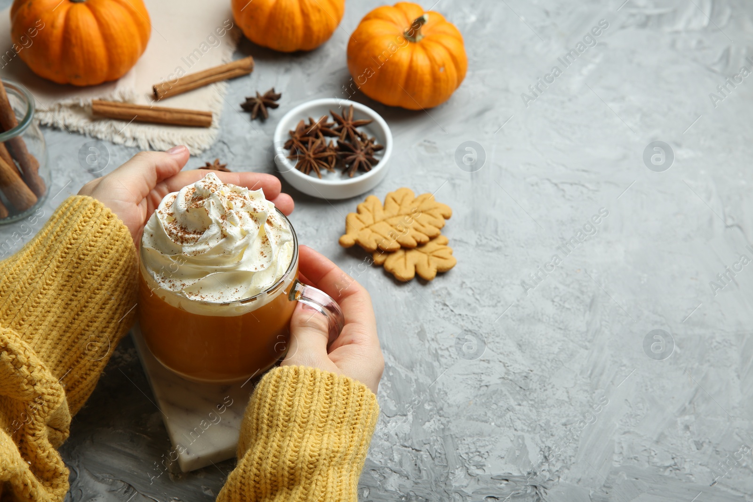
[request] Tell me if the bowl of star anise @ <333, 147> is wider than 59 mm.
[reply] Yes
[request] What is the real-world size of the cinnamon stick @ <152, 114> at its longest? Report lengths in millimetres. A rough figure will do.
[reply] 93 mm
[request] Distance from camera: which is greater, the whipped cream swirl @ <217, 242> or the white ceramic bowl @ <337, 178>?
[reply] The white ceramic bowl
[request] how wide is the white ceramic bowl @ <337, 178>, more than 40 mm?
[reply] Yes
